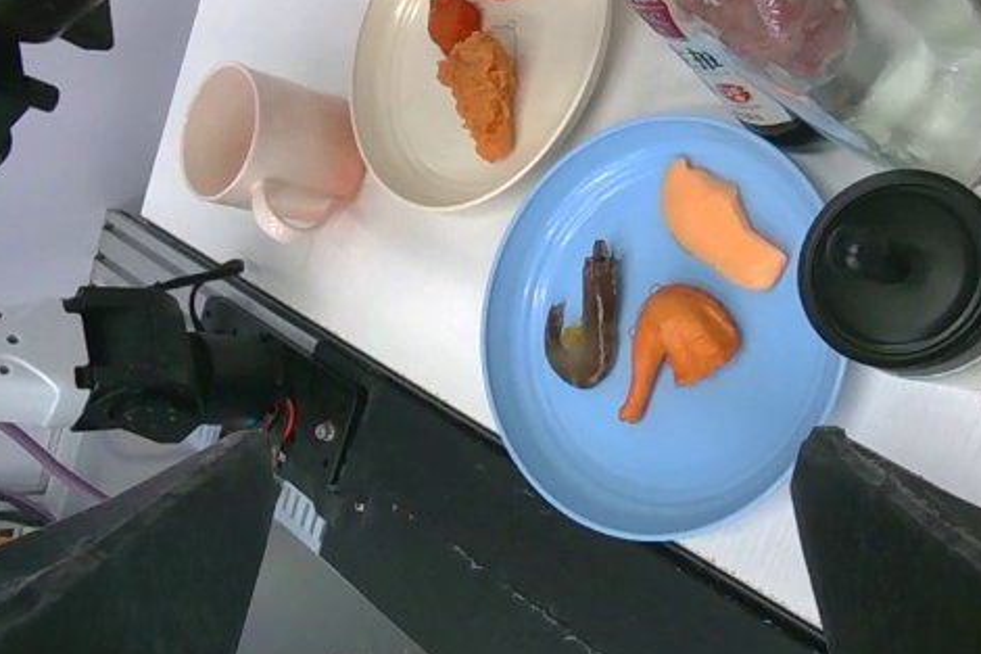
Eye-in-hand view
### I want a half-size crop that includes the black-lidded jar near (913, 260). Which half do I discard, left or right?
left

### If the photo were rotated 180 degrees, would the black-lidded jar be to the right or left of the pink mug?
left

